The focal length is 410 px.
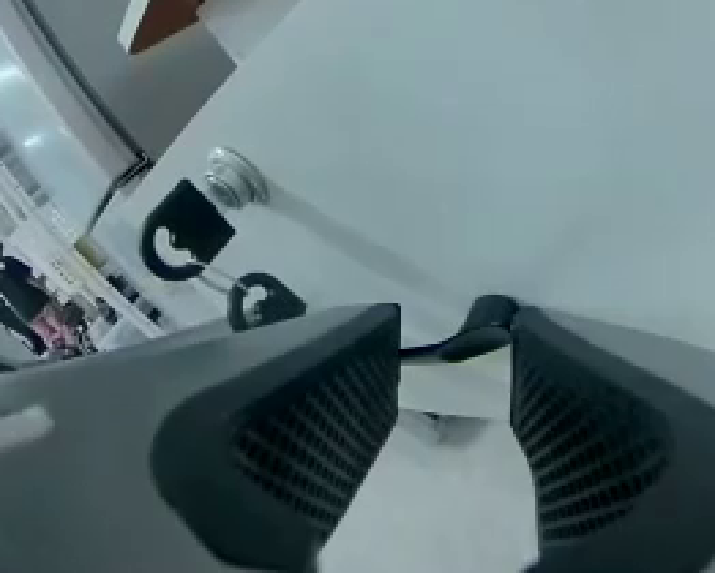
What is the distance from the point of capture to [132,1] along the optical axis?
20.2 cm

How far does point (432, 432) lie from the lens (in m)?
0.738

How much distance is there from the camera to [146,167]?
19.67 inches

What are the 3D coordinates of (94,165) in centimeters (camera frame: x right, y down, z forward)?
(-32.3, -11.9, 47.3)

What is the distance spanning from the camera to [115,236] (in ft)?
2.107

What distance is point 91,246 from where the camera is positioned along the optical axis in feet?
2.952

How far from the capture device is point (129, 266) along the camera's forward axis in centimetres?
76.0

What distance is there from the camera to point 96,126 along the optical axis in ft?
1.514

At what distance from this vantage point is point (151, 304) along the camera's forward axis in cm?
96.0

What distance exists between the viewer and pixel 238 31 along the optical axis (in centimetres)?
25.5
